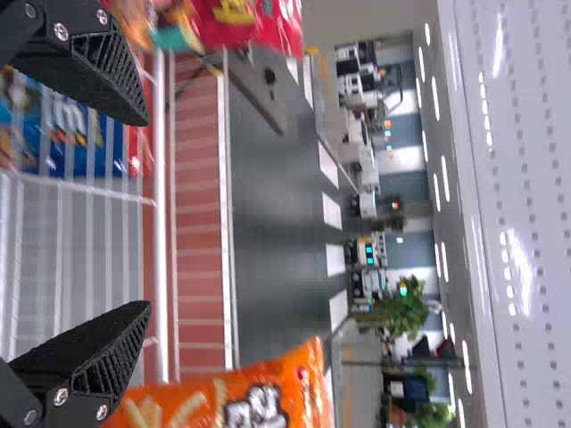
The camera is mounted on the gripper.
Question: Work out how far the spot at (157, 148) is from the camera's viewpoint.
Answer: About 44.4 cm.

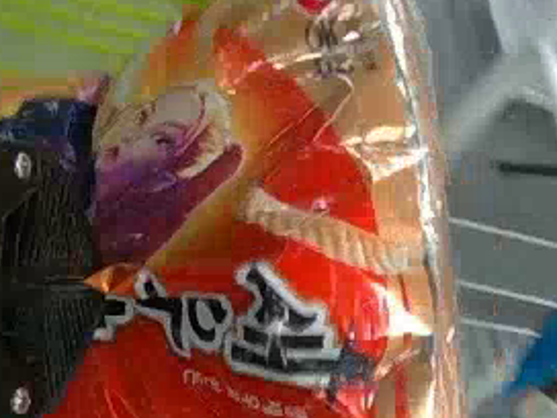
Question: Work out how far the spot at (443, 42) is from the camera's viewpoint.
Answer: About 222.2 cm.

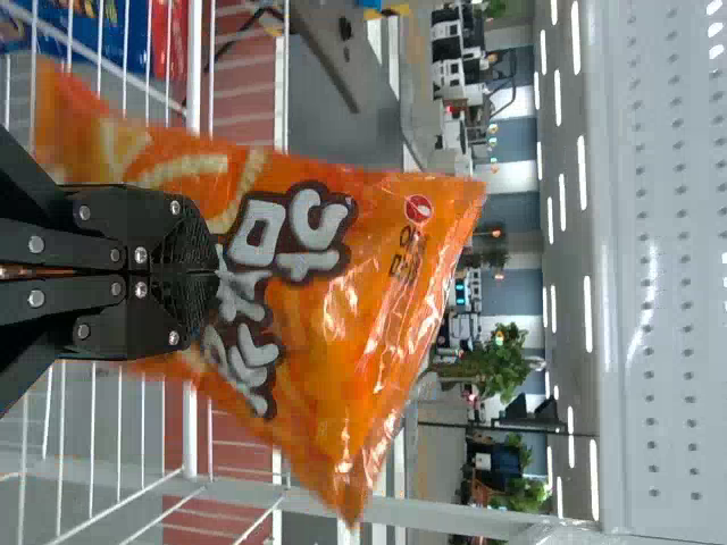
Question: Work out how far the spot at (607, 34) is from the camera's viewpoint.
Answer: About 32.7 cm.

